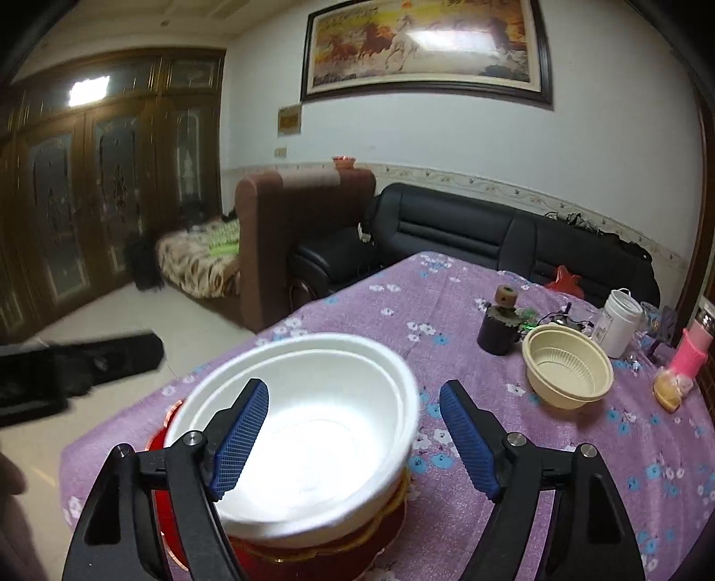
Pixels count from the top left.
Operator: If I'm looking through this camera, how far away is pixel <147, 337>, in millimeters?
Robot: Maybe 98 millimeters.
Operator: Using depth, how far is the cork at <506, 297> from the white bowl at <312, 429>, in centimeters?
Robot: roughly 31.2 centimeters
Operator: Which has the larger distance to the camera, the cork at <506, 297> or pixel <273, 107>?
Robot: Pixel <273, 107> is the more distant one.
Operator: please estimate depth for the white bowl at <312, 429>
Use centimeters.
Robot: Maybe 17.6 centimeters.
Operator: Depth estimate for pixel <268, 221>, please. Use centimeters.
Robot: Looks like 122.4 centimeters.
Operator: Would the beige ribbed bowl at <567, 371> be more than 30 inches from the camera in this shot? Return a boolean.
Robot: False
